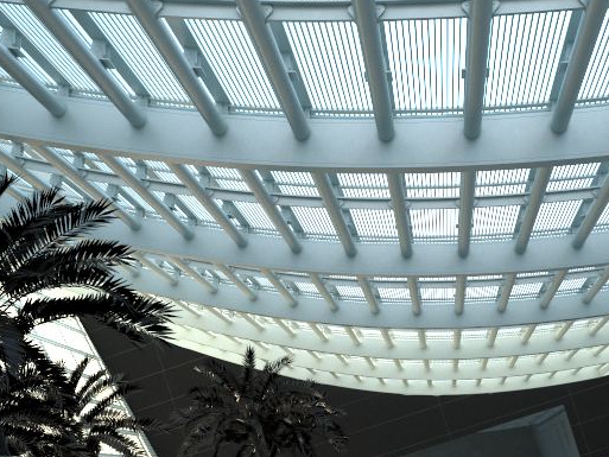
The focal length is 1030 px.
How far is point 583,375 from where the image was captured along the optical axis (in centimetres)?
4076

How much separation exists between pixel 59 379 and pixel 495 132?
6952 mm

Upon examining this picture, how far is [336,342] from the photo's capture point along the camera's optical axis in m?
30.2

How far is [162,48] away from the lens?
401 inches

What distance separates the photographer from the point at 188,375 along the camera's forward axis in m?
43.5

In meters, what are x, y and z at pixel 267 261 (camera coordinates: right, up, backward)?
(-0.64, -0.58, -18.39)

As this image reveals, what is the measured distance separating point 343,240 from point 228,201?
1.92m

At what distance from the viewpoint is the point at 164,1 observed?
9712 millimetres

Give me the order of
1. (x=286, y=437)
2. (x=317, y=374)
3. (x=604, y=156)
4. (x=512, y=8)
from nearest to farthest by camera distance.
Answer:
(x=512, y=8) < (x=604, y=156) < (x=286, y=437) < (x=317, y=374)

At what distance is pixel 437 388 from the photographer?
41405 millimetres

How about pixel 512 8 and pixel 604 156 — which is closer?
pixel 512 8

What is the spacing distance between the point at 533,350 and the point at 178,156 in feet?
62.5

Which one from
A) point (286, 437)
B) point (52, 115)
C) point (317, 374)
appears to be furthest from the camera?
point (317, 374)

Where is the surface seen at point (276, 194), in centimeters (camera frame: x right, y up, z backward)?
(-40, 46, -1550)

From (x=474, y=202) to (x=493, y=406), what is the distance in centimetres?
2786

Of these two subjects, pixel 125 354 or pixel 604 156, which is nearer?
pixel 604 156

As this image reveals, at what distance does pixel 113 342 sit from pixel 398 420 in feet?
40.9

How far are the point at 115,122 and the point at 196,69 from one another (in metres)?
1.96

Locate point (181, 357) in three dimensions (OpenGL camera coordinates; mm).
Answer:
(-5192, -5321, -43684)

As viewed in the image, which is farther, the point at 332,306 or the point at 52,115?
the point at 332,306

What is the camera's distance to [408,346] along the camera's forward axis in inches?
1175

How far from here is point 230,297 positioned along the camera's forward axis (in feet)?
80.7

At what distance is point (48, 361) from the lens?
14703 mm
